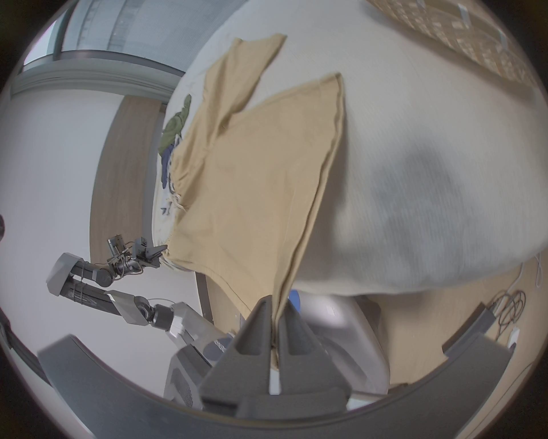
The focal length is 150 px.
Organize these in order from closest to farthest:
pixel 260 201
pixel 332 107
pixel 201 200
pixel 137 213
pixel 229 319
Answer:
pixel 332 107
pixel 260 201
pixel 201 200
pixel 137 213
pixel 229 319

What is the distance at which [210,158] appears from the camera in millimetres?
258

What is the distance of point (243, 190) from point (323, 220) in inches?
4.18

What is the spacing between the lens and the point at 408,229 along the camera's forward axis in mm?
85

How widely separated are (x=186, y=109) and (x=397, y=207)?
72.2cm

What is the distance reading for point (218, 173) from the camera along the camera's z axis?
23.1 cm

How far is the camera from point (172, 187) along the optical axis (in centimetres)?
45.9

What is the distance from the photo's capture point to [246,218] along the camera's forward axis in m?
0.180

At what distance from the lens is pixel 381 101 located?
0.088 m

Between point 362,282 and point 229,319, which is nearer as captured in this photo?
point 362,282

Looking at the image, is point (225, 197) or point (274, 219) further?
point (225, 197)

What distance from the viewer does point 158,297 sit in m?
0.880

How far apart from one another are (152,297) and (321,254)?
1314mm

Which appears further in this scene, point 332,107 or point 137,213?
point 137,213

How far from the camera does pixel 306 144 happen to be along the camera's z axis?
0.403 ft

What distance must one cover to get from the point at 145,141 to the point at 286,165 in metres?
1.421

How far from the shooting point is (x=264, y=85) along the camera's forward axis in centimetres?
18.2

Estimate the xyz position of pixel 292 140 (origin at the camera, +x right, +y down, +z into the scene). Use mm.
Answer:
(20, -79, 135)

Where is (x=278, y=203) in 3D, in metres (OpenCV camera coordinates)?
(0.005, -0.017, 0.145)

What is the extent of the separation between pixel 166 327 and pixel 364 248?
24.11 inches

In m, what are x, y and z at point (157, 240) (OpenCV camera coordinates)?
(-0.679, 0.118, 0.734)

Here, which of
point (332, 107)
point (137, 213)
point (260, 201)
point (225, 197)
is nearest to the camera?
point (332, 107)

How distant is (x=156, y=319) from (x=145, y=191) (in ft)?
3.102
